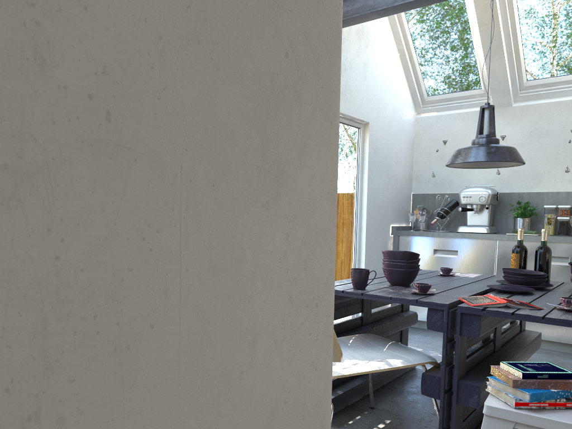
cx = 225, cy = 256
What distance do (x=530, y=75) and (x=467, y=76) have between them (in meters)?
0.58

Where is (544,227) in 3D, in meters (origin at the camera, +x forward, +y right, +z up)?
(4.78, 3.13, 0.28)

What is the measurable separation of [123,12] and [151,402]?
0.44m

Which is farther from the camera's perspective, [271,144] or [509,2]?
[509,2]

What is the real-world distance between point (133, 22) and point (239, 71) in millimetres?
178

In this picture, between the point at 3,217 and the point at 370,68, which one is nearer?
the point at 3,217

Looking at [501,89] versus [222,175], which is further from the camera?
[501,89]

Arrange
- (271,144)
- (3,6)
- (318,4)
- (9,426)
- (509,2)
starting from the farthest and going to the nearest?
1. (509,2)
2. (318,4)
3. (271,144)
4. (9,426)
5. (3,6)

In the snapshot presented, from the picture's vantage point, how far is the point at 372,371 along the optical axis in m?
2.33

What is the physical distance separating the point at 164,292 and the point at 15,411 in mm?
206

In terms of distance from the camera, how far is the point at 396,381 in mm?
3558

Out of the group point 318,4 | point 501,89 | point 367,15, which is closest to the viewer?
point 318,4

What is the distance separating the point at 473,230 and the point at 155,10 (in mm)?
5121

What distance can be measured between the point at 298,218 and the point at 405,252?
86.0 inches

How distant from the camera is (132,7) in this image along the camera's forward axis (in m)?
0.53

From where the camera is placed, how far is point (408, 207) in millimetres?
5700

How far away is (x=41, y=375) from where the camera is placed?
47cm

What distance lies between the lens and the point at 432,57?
522cm

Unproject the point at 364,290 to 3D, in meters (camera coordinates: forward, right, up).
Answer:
(2.65, 0.75, -0.19)

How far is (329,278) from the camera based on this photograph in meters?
0.88

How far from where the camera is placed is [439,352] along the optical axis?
4356mm

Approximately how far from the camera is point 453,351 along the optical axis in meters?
2.34

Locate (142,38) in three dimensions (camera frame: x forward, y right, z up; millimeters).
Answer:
(539, -90, 240)
